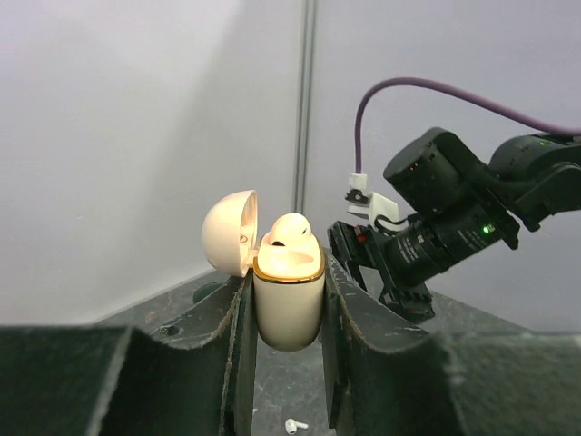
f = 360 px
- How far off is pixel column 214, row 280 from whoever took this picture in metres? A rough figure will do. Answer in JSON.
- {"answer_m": 0.82}
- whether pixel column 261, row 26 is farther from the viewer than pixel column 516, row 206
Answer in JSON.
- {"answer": true}
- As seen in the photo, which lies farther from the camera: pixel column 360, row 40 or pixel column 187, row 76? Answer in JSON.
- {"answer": "pixel column 360, row 40"}
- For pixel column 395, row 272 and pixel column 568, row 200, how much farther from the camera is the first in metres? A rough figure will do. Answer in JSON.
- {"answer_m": 0.07}
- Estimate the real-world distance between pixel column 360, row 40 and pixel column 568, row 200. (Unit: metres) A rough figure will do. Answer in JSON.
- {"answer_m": 0.68}
